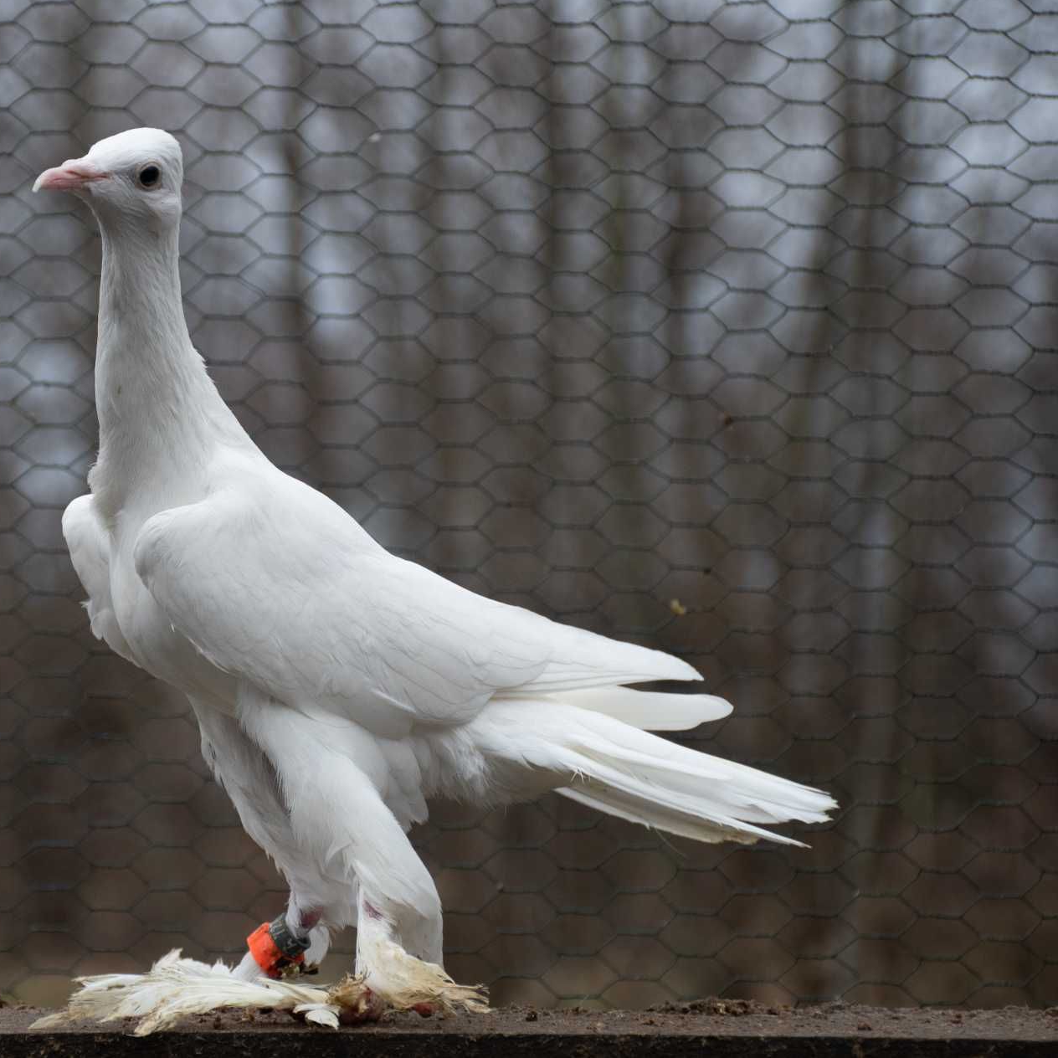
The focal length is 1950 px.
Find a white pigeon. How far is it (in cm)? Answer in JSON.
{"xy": [336, 658], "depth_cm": 68.5}
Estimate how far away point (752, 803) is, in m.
0.678
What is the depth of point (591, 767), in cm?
69.0
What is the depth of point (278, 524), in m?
0.694
